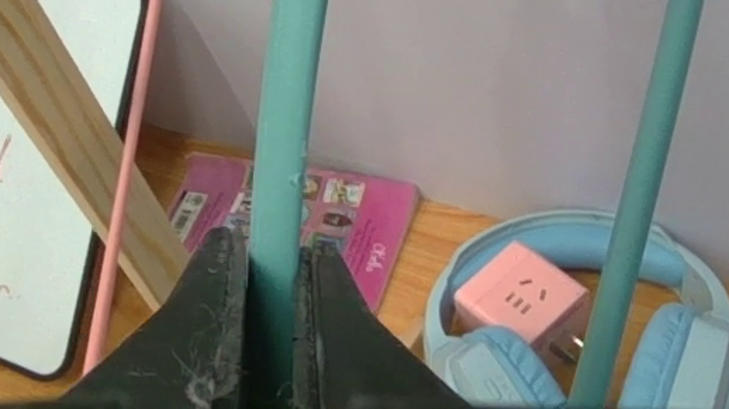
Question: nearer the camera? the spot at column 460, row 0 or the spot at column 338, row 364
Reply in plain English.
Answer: That would be the spot at column 338, row 364.

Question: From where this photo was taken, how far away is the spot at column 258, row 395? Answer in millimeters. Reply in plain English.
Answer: It's roughly 118 mm from the lens.

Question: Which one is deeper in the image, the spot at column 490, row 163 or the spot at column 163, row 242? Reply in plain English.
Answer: I think the spot at column 490, row 163.

